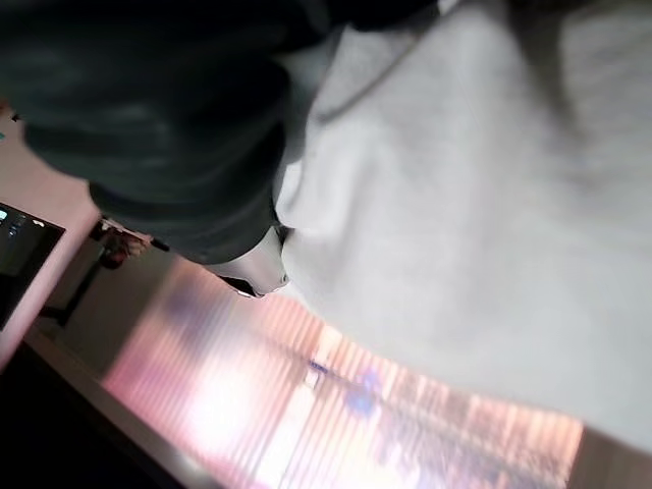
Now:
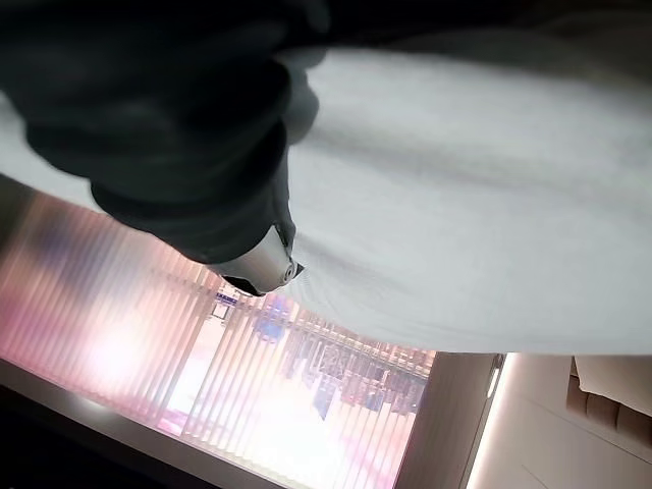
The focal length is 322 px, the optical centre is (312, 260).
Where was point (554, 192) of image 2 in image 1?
out of view
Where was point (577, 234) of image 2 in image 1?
out of view
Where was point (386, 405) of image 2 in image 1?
out of view
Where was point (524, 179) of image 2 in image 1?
out of view
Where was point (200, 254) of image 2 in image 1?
on the gripper
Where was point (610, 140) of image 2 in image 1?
out of view
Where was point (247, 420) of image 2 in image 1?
out of view
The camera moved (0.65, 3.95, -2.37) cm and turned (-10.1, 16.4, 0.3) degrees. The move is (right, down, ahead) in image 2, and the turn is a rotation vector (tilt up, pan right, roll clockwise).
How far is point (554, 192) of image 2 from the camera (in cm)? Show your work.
In image 1: out of view, so can't triangulate
Depth ≈ 8.3 cm
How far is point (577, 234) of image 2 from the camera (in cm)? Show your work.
In image 1: out of view, so can't triangulate
Depth ≈ 9.1 cm
